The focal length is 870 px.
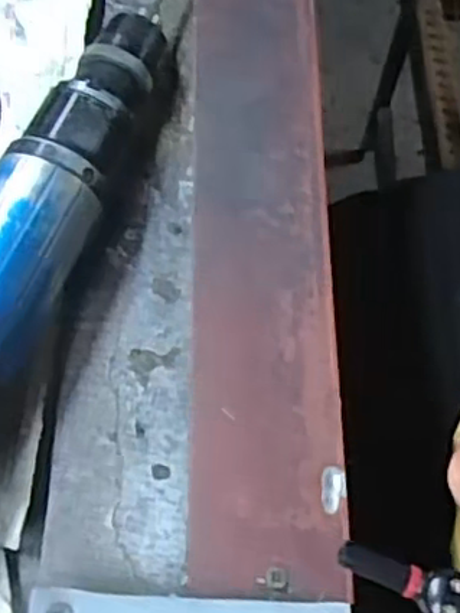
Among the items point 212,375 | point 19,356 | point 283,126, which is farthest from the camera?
point 283,126

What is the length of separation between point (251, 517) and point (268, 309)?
0.070 m

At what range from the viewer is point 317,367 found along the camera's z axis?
0.968 ft

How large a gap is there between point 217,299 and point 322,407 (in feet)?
0.172

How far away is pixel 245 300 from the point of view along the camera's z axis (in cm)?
30.6

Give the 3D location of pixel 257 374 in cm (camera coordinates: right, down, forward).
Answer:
(0.9, 2.3, 29.7)

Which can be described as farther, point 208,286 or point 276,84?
point 276,84

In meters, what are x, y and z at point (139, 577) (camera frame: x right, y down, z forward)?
(-0.028, 0.083, 0.275)

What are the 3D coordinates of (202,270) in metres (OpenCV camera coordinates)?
(-0.010, -0.013, 0.311)

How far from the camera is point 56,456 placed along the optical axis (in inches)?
11.31

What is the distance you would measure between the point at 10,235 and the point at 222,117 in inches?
4.11

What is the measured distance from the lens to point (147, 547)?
0.910 feet

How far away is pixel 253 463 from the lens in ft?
0.936

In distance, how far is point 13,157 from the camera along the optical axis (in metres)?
0.284

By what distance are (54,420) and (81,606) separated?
0.193ft

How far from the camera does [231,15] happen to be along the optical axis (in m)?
0.352

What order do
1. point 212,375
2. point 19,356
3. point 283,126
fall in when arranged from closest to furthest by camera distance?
1. point 19,356
2. point 212,375
3. point 283,126

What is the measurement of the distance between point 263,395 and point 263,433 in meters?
0.013

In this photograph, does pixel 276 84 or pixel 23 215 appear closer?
pixel 23 215

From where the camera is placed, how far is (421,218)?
0.461m

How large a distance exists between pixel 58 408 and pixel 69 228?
6.1 cm

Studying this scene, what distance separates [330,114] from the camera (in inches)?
43.02
